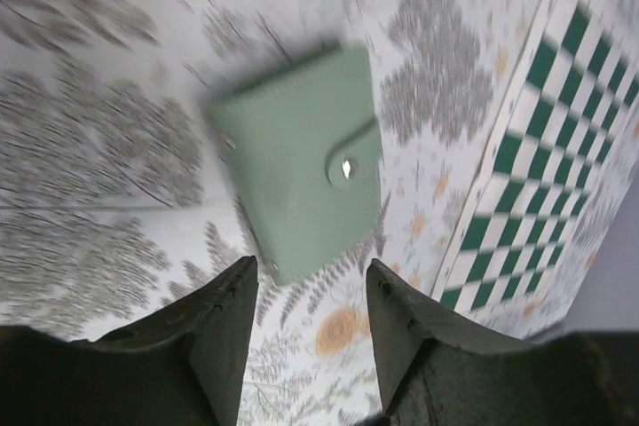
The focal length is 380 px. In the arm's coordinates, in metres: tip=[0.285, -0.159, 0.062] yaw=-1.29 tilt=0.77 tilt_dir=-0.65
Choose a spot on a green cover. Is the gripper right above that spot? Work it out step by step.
Green cover: pixel (295, 119)
Spot straight below the gripper: (257, 227)
Offset right in the image ≈ 0.018 m
Offset up in the image ≈ 0.049 m
Image right, in the arm's axes = (cos(yaw), sin(yaw)) = (cos(-1.29), sin(-1.29)) = (0.277, -0.961)
Image up, in the arm's axes = (-sin(yaw), cos(yaw)) = (0.961, 0.277)
Move = offset right × image right + offset up × image up = 0.018 × (0.277, -0.961) + 0.049 × (0.961, 0.277) = (0.052, -0.004) m
New position = tip + move = (0.285, -0.159) + (0.052, -0.004) = (0.337, -0.163) m
Length of the move = √(0.052² + (-0.004)²) = 0.052 m
Lined up (within 0.02 m)? 0.052 ≥ 0.02, so no
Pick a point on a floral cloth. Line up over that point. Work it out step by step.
Floral cloth: pixel (92, 224)
Spot straight below the gripper: (257, 227)
Offset right in the image ≈ -0.063 m
Offset up in the image ≈ 0.015 m
Image right, in the arm's axes = (cos(yaw), sin(yaw)) = (cos(-1.29), sin(-1.29)) = (0.277, -0.961)
Image up, in the arm's axes = (-sin(yaw), cos(yaw)) = (0.961, 0.277)
Move = offset right × image right + offset up × image up = -0.063 × (0.277, -0.961) + 0.015 × (0.961, 0.277) = (-0.003, 0.065) m
New position = tip + move = (0.285, -0.159) + (-0.003, 0.065) = (0.282, -0.094) m
Length of the move = √((-0.003)² + 0.065²) = 0.065 m
Already lined up (within 0.02 m)? 0.065 ≥ 0.02, so no
